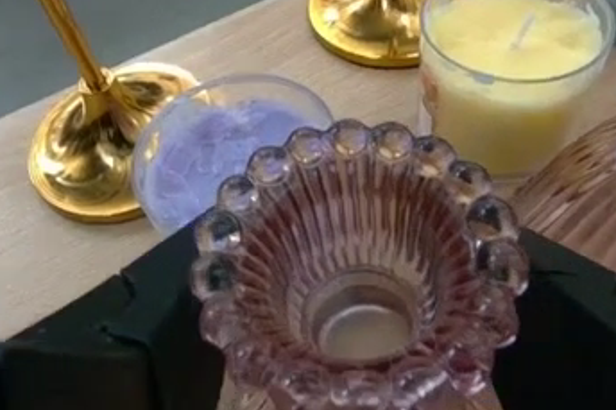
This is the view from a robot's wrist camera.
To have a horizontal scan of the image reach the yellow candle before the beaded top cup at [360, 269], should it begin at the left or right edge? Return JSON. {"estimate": "right"}
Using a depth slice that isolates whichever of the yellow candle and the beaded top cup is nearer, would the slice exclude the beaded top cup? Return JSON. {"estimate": "no"}
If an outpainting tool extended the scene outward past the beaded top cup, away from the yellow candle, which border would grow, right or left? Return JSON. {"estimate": "left"}
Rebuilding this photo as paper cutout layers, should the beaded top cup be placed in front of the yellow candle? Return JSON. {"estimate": "yes"}
